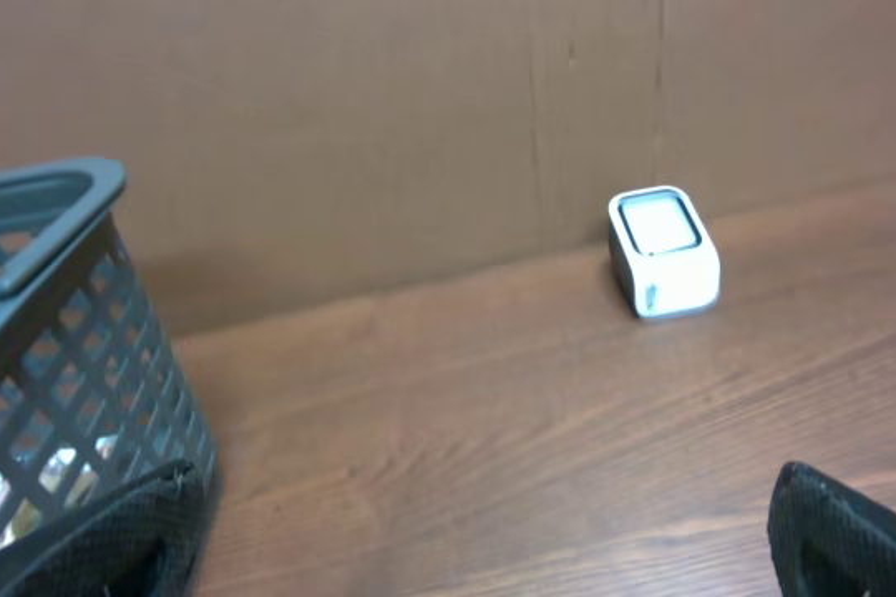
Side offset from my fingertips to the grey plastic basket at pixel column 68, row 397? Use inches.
Probably 9.2 inches to the left.

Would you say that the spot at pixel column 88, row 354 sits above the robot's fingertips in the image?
Yes.

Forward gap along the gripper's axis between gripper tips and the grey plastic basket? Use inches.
Estimated 7.0 inches.

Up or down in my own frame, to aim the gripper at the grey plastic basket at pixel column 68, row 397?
Move the gripper down.

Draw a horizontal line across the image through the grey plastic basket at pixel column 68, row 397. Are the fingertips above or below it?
In the image, the fingertips are below the grey plastic basket at pixel column 68, row 397.

